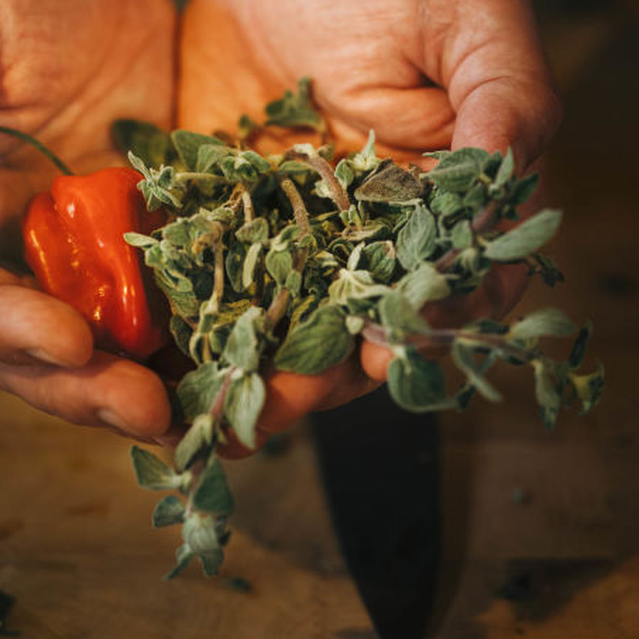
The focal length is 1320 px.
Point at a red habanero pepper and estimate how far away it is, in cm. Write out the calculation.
Position in the image: (98, 257)
Edge pixels: (62, 175), (141, 356)
Apparent span = sqrt((141 - 62)^2 + (356 - 175)^2) = 197 px
Physical span ≈ 5.2 cm
Depth = focal length * physical span / apparent span = 1320 * 5.2 / 197 = 34.8 cm
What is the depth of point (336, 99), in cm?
38.7
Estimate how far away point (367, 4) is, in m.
0.378
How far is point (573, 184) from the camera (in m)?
0.478
